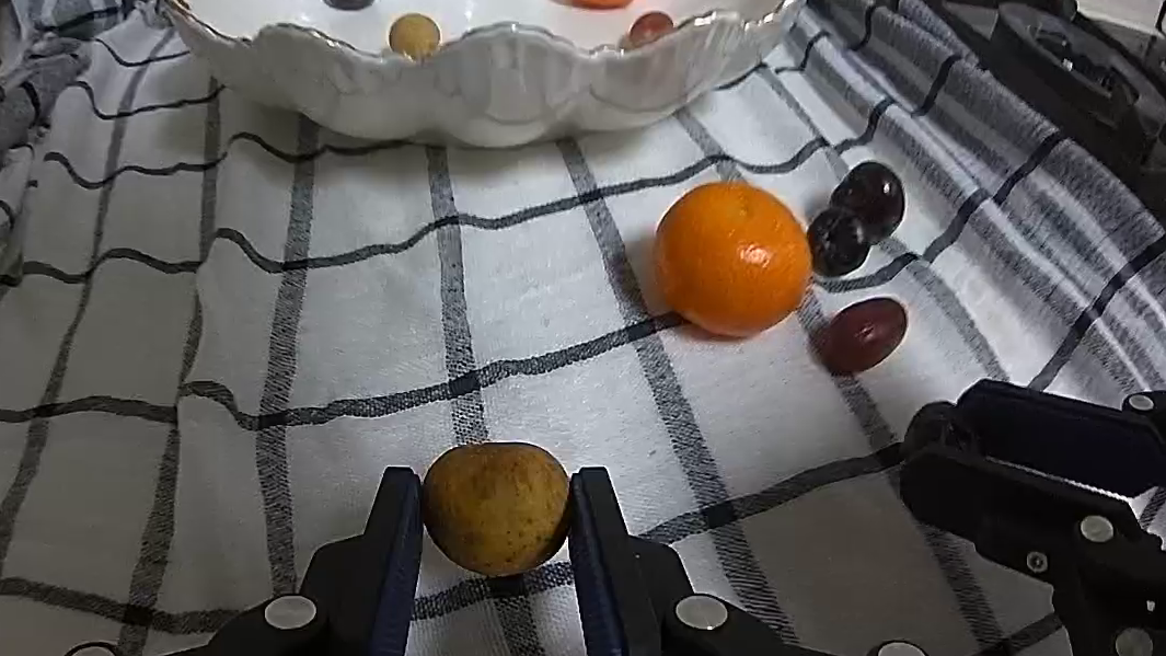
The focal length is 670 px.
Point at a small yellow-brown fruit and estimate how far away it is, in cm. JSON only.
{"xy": [497, 521], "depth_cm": 10.9}
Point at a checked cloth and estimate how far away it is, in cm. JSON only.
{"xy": [87, 448], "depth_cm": 16.6}
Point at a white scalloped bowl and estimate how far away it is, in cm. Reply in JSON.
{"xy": [492, 98], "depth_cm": 19.0}
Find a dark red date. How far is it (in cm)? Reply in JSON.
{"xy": [861, 335], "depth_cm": 17.1}
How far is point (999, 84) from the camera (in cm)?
22.0
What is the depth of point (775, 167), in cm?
23.9
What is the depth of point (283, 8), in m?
0.300
